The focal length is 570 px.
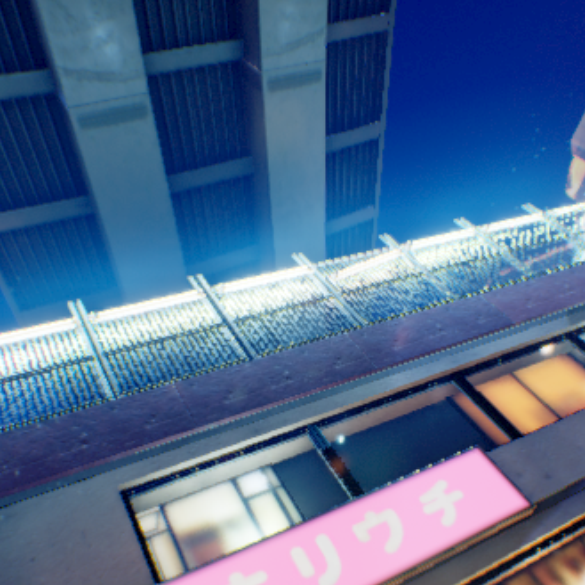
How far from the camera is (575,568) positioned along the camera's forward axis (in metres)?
6.84

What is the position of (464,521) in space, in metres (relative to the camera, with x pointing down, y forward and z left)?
(2.83, 6.51, -2.13)

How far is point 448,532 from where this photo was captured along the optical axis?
20.9 ft

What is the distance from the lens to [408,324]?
993 cm

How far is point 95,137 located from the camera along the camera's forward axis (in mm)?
16561

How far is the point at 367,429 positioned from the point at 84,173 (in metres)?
12.8

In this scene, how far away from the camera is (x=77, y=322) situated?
949cm

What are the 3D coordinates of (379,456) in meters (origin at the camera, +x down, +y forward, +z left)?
(2.52, 8.31, -1.34)

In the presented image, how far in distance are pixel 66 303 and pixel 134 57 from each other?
8.40m

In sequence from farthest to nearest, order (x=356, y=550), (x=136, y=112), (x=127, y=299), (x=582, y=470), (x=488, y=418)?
(x=127, y=299)
(x=136, y=112)
(x=488, y=418)
(x=582, y=470)
(x=356, y=550)

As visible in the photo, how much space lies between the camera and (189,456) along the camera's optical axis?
7.33m

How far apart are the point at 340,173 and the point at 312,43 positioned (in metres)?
5.93

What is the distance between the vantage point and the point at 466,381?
901 centimetres

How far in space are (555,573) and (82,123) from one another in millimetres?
15186

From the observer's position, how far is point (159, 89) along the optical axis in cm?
1834

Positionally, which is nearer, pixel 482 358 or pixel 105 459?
pixel 105 459

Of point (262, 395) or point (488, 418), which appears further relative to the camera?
point (488, 418)

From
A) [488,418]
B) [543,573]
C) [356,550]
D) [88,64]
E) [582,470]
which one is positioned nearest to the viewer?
[356,550]

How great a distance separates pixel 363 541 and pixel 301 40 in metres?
15.3

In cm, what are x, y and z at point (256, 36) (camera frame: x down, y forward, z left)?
(-687, 1745, 90)

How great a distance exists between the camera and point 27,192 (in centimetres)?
1822

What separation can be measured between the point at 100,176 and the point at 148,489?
11.9 metres

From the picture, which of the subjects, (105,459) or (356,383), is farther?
(356,383)
